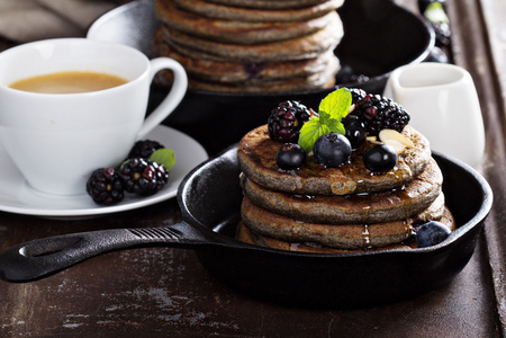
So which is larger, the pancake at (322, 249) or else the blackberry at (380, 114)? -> the pancake
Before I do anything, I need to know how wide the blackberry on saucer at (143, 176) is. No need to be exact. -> 0.02 metres
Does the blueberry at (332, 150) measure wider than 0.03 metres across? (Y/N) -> N
